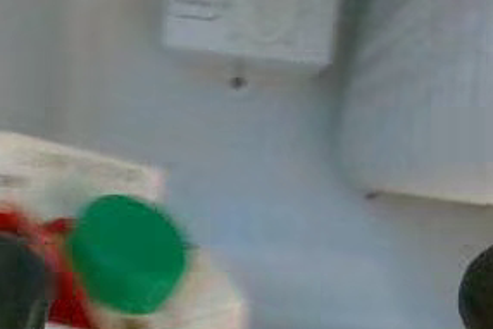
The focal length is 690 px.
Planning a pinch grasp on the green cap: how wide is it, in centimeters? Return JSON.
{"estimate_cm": 2.5}
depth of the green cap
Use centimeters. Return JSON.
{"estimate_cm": 15.1}
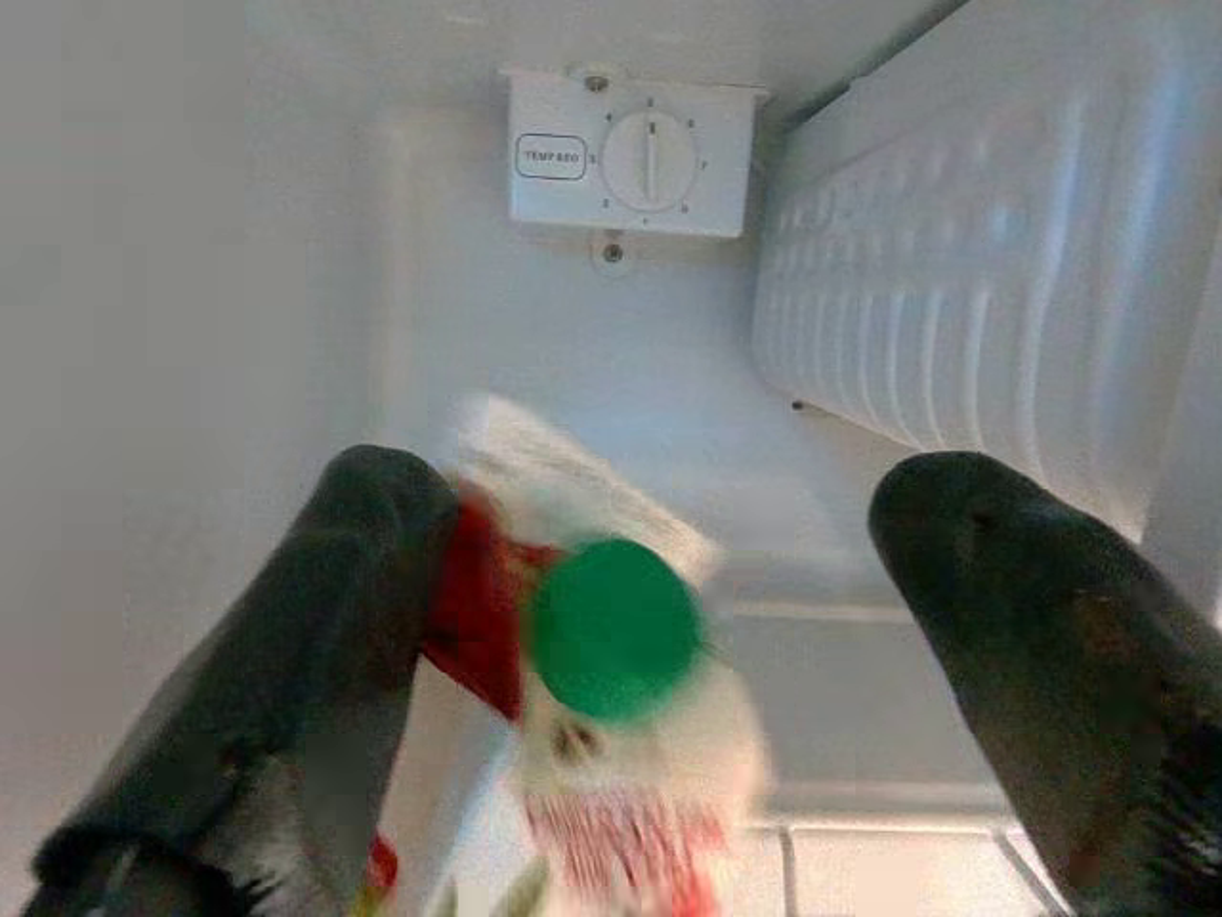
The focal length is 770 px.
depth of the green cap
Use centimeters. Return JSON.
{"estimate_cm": 9.8}
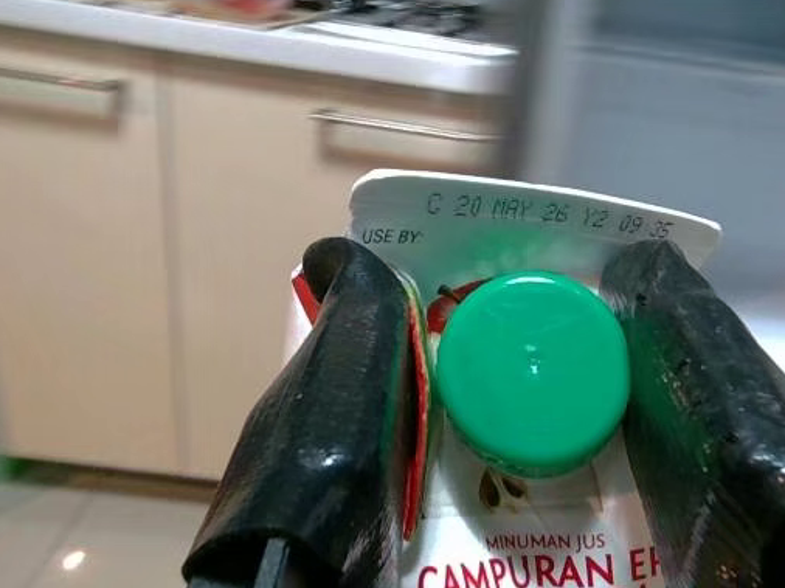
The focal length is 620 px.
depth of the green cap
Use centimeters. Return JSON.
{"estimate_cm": 8.1}
